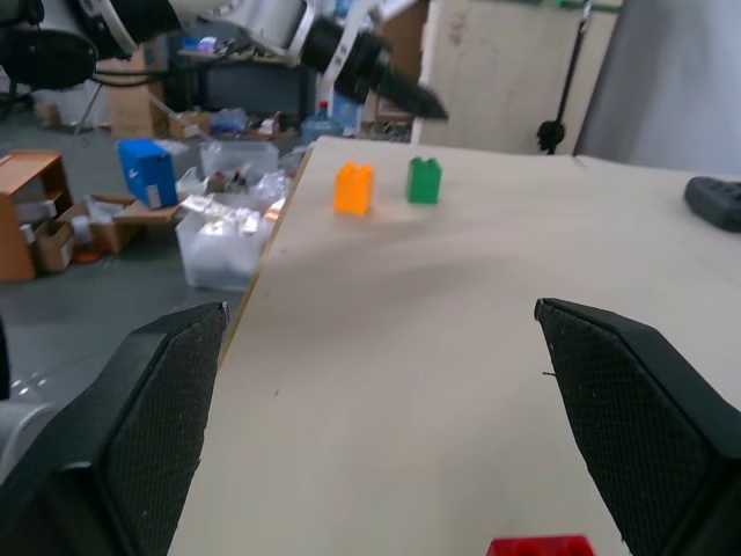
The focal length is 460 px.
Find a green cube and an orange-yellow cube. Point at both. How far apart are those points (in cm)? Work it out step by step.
Green cube: at (425, 178), depth: about 48.2 cm
Orange-yellow cube: at (353, 189), depth: about 43.9 cm
Gap across the image: about 7.7 cm
Depth gap = 48.2 - 43.9 = 4.3 cm
Distance = sqrt(gap across the image^2 + depth gap^2) = sqrt(7.7^2 + 4.3^2) = 8.8 cm
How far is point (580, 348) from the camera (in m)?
0.086
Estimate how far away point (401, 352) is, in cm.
27.4
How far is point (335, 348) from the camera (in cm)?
27.3
